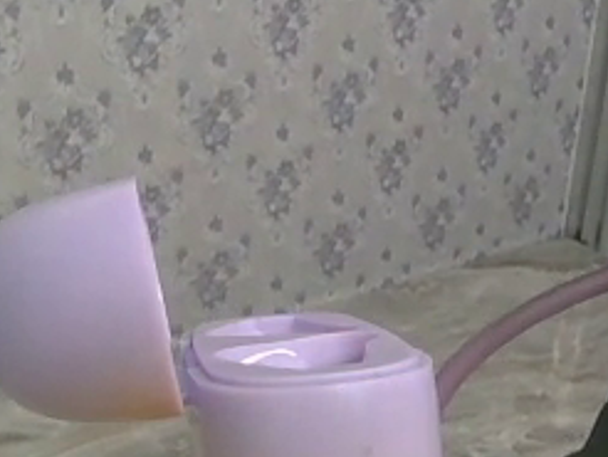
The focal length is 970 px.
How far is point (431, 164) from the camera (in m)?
0.862
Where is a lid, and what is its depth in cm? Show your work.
Location: (65, 314)
Edge pixels: (43, 204), (87, 420)
Span in pixels = √((87 - 43)² + (420 - 204)²) = 220 px
Physical span ≈ 1.8 cm
Depth = focal length × physical span / span in pixels = 970 × 1.8 / 220 = 7.9 cm
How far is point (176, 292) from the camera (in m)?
0.746
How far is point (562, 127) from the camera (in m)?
0.949
